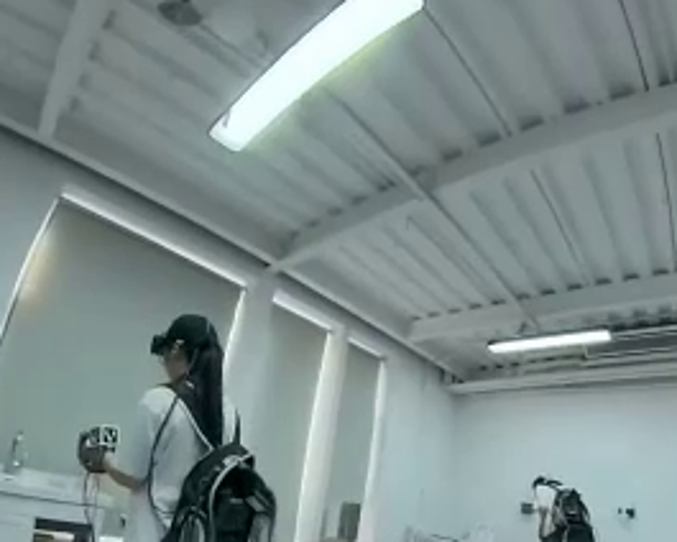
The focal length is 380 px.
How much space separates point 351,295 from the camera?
453.7 cm

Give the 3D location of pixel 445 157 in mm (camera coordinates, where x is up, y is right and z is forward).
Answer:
(828, 733, 2771)

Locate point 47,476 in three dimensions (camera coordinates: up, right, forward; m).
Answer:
(-1.269, -2.130, 2.169)

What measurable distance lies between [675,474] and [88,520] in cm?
598.5

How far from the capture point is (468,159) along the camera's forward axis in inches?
103.70

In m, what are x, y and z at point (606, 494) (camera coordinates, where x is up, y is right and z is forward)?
(-2.664, 3.477, 3.649)

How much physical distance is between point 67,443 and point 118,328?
100.7 cm

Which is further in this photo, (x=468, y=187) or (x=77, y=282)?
(x=77, y=282)

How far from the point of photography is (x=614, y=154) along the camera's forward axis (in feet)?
7.72

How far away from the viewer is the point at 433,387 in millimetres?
5671

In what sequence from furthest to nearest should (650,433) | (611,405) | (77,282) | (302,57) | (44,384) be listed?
(611,405) > (650,433) > (77,282) > (44,384) > (302,57)

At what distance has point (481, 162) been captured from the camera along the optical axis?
253.6 centimetres

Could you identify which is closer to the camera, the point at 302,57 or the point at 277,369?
the point at 302,57

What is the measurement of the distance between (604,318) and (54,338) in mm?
5536

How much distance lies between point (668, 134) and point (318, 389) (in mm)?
4026

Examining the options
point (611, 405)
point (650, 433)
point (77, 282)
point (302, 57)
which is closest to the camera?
point (302, 57)

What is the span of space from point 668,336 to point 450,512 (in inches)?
156.34

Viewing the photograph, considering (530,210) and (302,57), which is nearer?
(302,57)

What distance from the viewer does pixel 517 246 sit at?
340.8 centimetres

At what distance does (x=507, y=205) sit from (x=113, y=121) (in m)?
3.07

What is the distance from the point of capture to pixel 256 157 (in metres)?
3.11

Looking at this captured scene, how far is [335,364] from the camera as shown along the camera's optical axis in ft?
14.72

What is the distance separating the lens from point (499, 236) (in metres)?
3.35
